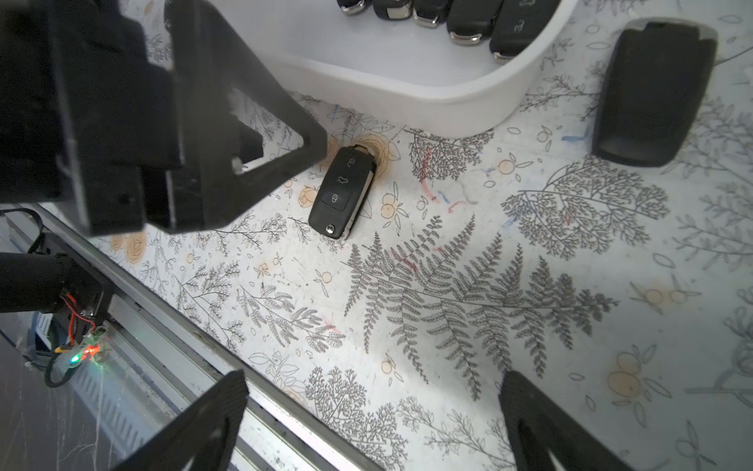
Q: Sweeping your gaze from the left side of the picture, which of the car key @ column 349, row 177 or the small flip key @ column 466, row 17 would you notice later? Format: JSON
A: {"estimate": "the small flip key"}
Q: To correct an aim that landed on the small flip key @ column 466, row 17 when the car key @ column 349, row 177 was the target, which way in the image should it move, left or right? Format: JSON
A: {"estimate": "left"}
